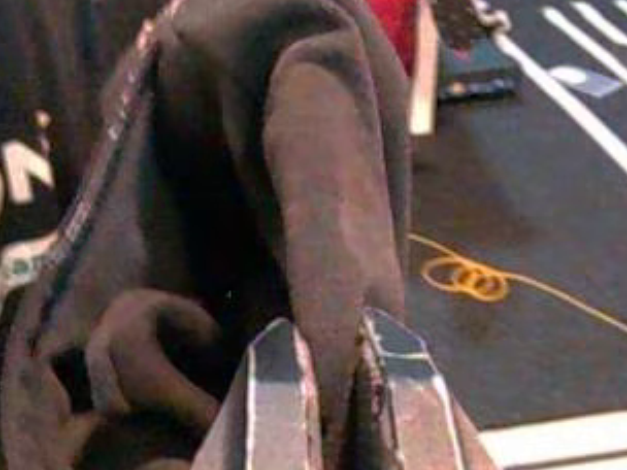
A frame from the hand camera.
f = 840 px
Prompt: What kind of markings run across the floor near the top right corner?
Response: White stripes

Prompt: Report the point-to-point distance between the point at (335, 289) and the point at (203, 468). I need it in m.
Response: 0.035 m.

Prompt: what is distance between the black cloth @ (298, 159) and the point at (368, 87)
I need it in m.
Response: 0.025 m.

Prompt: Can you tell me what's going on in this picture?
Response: A gripper with two metallic-looking jaws is at a fold of dark brownish fabric, with a dark floor marked by white lines in the background.

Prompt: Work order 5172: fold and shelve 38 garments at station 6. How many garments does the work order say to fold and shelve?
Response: The work order says to fold and shelve 38 garments.

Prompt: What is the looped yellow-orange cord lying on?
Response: The dark floor

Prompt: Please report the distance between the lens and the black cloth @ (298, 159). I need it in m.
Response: 0.118 m.

